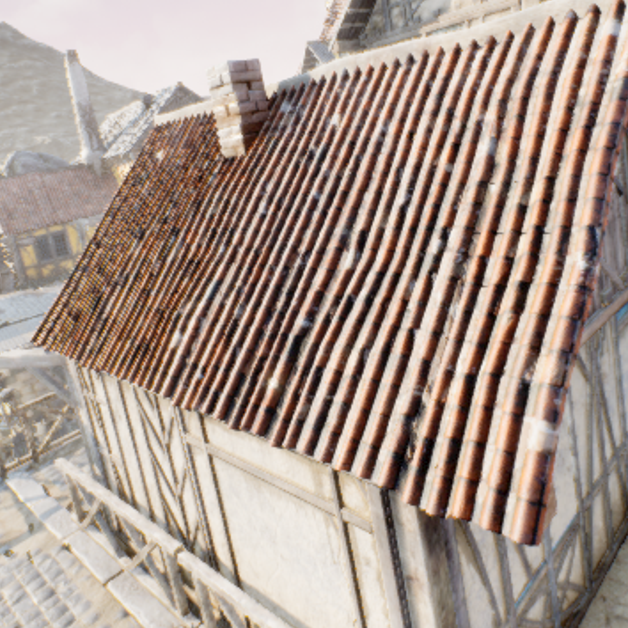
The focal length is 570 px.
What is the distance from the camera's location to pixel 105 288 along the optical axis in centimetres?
790

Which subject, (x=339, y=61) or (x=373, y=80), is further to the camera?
(x=339, y=61)

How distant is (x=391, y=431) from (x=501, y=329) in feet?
3.41

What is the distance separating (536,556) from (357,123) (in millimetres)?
4493

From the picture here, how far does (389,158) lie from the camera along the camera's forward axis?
536cm

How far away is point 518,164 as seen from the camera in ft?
14.5

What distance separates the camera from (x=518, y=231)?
4.16 metres

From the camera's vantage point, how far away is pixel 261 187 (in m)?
6.52

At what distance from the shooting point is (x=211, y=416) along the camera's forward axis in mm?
5572

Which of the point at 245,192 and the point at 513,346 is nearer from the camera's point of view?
the point at 513,346

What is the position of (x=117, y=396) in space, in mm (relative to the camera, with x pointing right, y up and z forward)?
(-2467, -986, 7263)

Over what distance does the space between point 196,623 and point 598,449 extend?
4.87 m

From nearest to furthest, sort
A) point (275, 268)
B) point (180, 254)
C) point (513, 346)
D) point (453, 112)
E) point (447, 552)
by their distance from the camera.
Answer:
1. point (513, 346)
2. point (447, 552)
3. point (453, 112)
4. point (275, 268)
5. point (180, 254)

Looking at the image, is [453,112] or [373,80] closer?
[453,112]

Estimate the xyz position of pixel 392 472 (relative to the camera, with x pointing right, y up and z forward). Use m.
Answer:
(0.51, -1.01, 3.97)

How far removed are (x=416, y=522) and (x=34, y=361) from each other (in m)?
6.37

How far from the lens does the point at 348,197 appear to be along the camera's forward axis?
5519 millimetres

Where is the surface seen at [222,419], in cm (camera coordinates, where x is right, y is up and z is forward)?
(-83, -90, 525)

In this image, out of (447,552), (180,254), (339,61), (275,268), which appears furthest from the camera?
(180,254)

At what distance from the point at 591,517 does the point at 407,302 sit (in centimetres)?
369

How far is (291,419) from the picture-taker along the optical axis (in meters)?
4.80

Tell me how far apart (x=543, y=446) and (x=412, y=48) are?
170 inches

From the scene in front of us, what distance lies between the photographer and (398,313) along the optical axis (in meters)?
4.48
